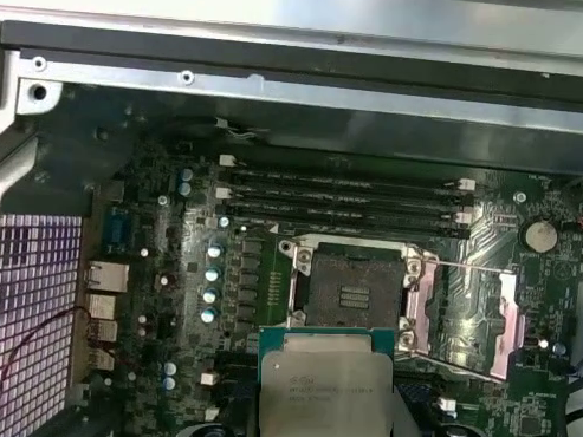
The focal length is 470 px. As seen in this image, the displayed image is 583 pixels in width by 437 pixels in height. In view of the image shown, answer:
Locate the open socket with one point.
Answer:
(348, 285)

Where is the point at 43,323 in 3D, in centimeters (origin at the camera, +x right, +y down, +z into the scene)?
(-12.5, 5.3, 23.6)

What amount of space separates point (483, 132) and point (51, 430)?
10.64 inches

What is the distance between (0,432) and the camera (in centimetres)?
20.7

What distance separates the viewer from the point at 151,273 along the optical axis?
12.11 inches

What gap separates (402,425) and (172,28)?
0.14 metres

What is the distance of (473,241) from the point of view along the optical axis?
301 mm

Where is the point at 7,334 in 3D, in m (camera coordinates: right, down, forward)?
(-0.126, 0.052, 0.208)

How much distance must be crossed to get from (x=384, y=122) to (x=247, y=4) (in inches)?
3.43

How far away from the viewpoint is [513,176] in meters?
0.30

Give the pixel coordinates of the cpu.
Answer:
(323, 404)

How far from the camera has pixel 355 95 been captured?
154 mm

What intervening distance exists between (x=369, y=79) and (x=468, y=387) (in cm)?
23.2

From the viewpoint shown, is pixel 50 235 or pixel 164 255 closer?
pixel 50 235

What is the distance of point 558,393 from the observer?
0.981 feet

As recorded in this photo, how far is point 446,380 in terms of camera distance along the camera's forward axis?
29.7cm

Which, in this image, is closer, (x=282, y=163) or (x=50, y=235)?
(x=50, y=235)

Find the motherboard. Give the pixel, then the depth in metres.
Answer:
(157, 285), 0.305 metres

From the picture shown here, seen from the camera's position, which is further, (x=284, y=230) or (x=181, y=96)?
(x=284, y=230)

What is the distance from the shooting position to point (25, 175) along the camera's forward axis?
17.1 cm
